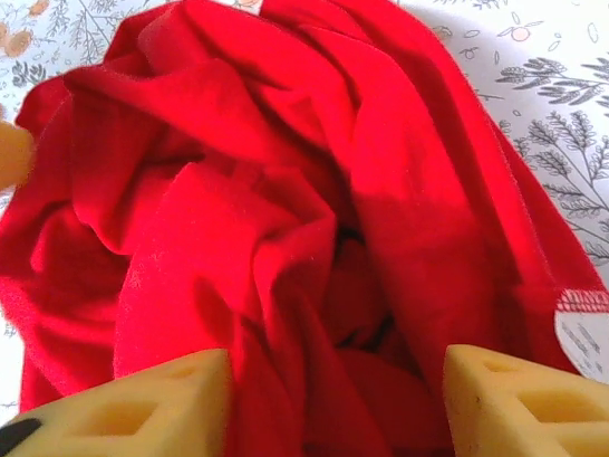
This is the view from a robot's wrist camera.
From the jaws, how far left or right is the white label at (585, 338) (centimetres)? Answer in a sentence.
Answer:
The lateral shift required before the jaws line up with the white label at (585, 338) is 7 centimetres right.
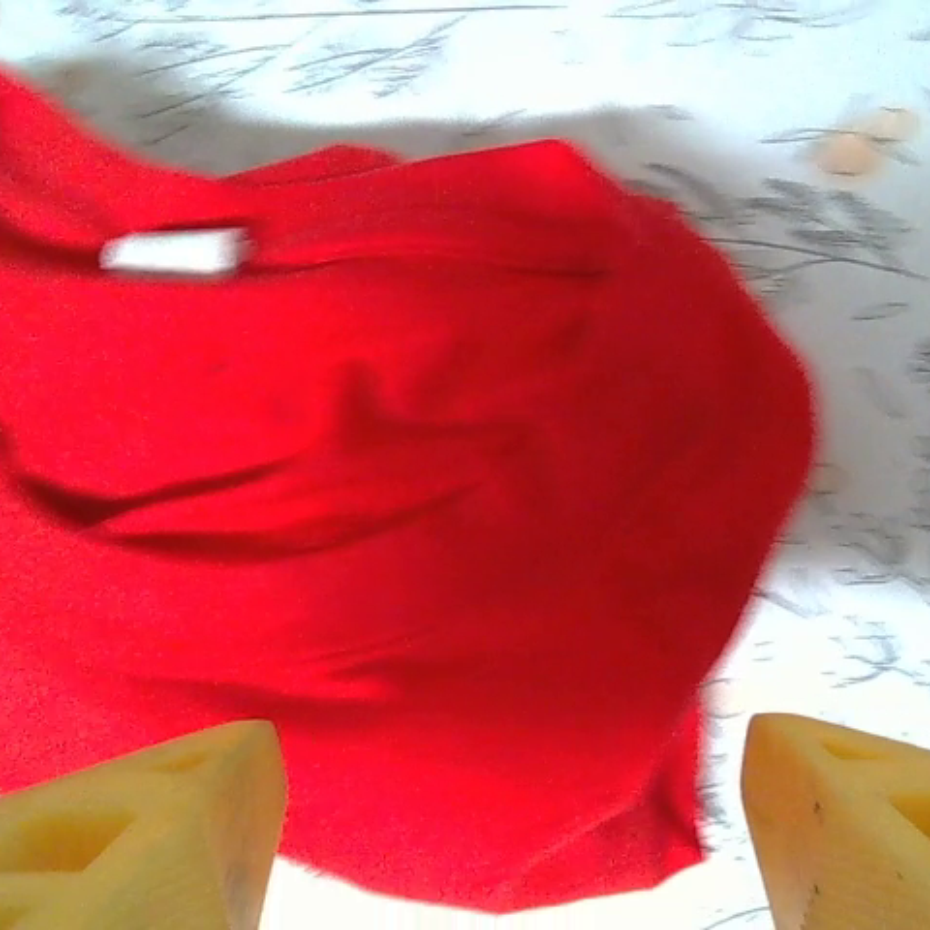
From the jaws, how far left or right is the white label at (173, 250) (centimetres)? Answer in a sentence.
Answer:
The lateral shift required before the jaws line up with the white label at (173, 250) is 7 centimetres left.
